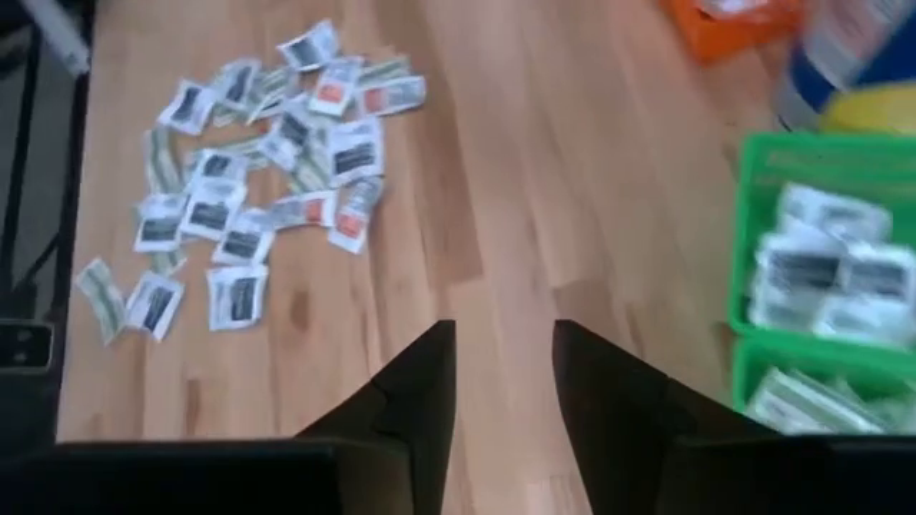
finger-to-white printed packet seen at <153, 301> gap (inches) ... 16.3
